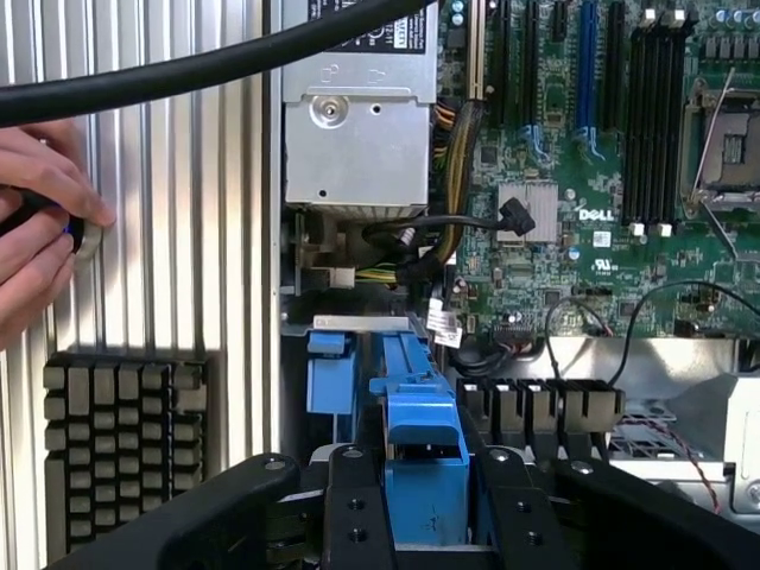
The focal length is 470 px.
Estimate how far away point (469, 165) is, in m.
0.270
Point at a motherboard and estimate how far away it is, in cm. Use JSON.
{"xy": [606, 89], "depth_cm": 34.2}
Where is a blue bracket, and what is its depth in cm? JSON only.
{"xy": [425, 486], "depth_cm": 11.1}
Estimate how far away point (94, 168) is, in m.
0.370
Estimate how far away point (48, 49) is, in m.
0.361
